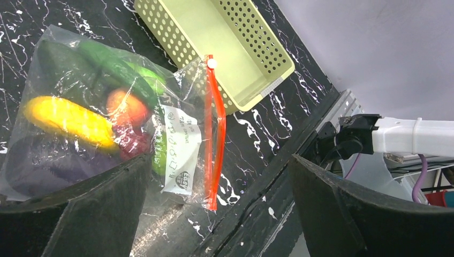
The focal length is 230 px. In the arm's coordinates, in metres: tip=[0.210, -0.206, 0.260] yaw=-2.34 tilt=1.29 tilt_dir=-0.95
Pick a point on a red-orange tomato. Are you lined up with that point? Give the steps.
Red-orange tomato: at (128, 112)
Going straight down, the gripper lands at: (136, 192)
Gap right in the picture: about -0.037 m
Gap up in the picture: about 0.096 m
Picture right, in the arm's axes = (cos(yaw), sin(yaw)) = (cos(-2.34), sin(-2.34)) = (-0.696, -0.718)
Picture up, in the arm's axes = (-sin(yaw), cos(yaw)) = (0.718, -0.696)
Move = gap right * picture right + gap up * picture up = -0.037 * (-0.696, -0.718) + 0.096 * (0.718, -0.696) = (0.095, -0.040) m
New position = tip + move = (0.210, -0.206) + (0.095, -0.040) = (0.305, -0.246) m
Distance to move = sqrt(0.095^2 + (-0.040)^2) = 0.103 m
Lined up (within 0.02 m)? 0.103 >= 0.02, so no
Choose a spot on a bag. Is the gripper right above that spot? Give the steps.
Bag: at (109, 109)
Going straight down, the gripper lands at: (136, 192)
Gap right in the picture: about -0.060 m
Gap up in the picture: about 0.096 m
Picture right, in the arm's axes = (cos(yaw), sin(yaw)) = (cos(-2.34), sin(-2.34)) = (-0.696, -0.718)
Picture up, in the arm's axes = (-sin(yaw), cos(yaw)) = (0.718, -0.696)
Move = gap right * picture right + gap up * picture up = -0.060 * (-0.696, -0.718) + 0.096 * (0.718, -0.696) = (0.111, -0.024) m
New position = tip + move = (0.210, -0.206) + (0.111, -0.024) = (0.321, -0.230) m
Distance to move = sqrt(0.111^2 + (-0.024)^2) = 0.114 m
Lined up (within 0.02 m)? 0.114 >= 0.02, so no
